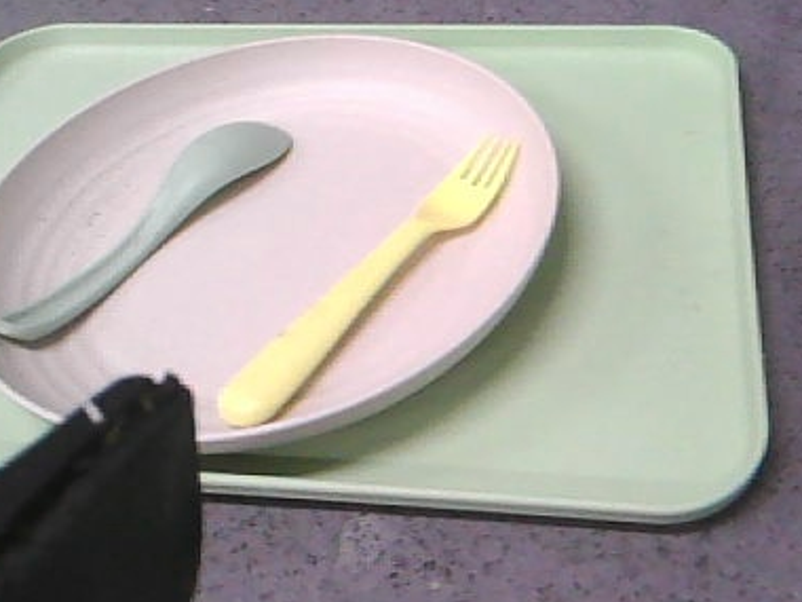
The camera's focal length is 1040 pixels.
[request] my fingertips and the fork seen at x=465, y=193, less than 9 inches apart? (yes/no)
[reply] No.
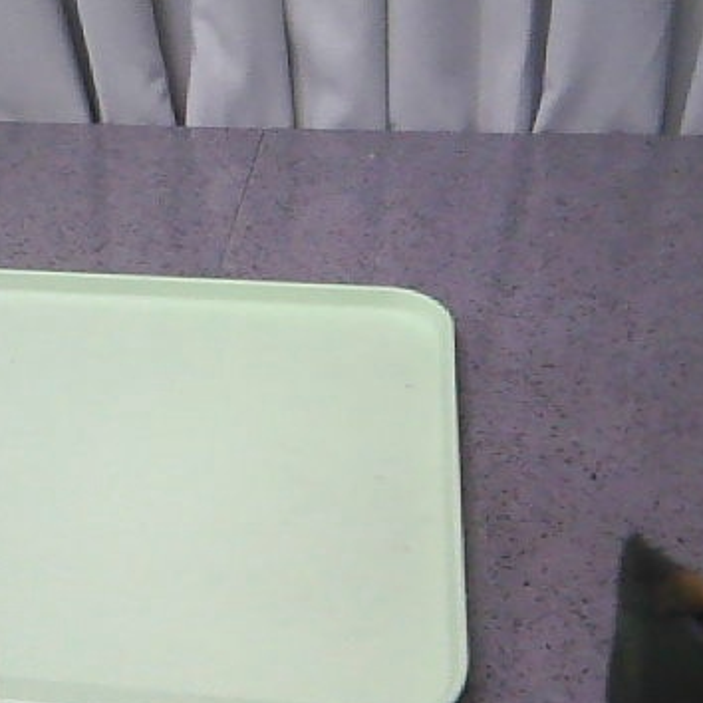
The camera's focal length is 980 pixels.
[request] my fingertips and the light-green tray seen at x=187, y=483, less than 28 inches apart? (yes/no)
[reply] Yes.
